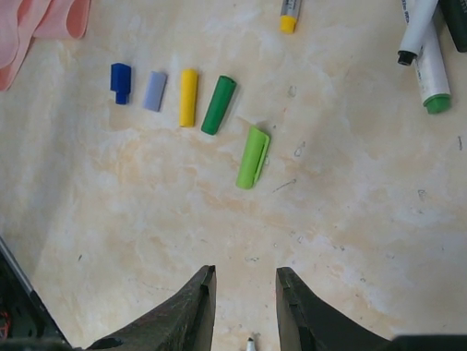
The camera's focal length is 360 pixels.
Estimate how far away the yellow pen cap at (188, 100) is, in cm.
26.1
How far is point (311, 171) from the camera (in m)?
0.230
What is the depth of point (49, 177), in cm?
39.9
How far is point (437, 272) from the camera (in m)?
0.193
